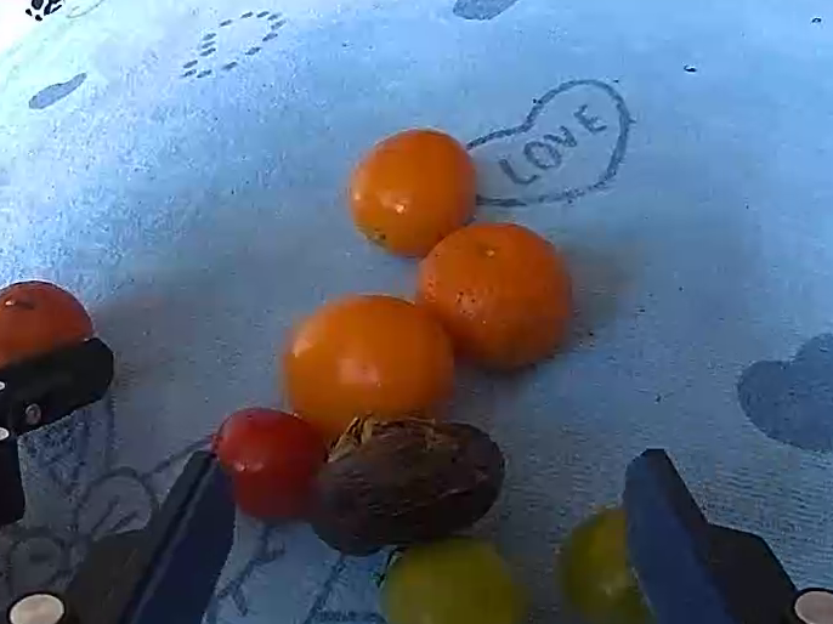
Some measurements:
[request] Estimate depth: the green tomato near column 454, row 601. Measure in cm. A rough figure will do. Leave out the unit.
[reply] 13
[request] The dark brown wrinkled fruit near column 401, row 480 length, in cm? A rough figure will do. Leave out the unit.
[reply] 4
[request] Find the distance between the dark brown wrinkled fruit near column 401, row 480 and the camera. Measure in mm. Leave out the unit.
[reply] 138
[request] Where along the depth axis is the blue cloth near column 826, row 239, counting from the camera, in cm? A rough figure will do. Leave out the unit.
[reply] 20
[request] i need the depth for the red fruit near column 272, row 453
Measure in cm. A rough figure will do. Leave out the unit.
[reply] 16
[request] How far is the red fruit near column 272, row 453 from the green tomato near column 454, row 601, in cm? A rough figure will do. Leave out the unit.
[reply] 5
